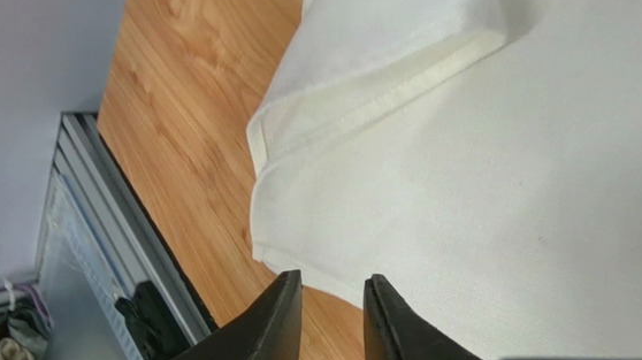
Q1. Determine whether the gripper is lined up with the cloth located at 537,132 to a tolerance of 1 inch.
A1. No.

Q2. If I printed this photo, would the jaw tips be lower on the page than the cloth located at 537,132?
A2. Yes.

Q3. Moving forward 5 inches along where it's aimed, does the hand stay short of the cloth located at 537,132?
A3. No.

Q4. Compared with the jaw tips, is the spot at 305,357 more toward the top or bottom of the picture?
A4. Bottom.

